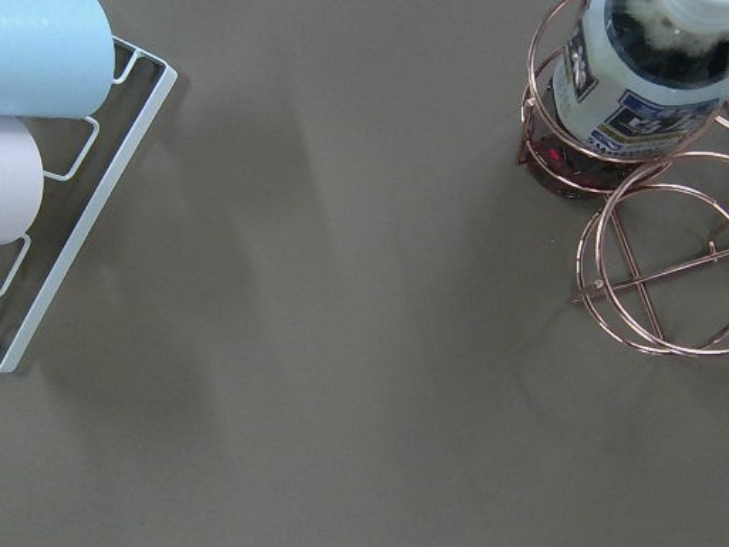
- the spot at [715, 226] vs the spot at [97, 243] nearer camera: The spot at [715, 226]
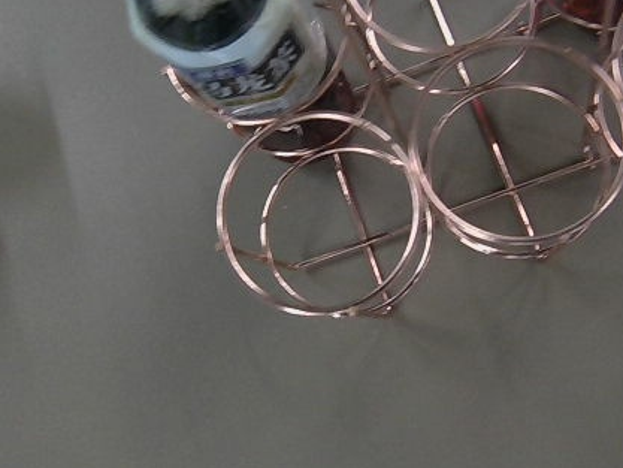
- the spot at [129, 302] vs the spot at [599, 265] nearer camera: The spot at [599, 265]
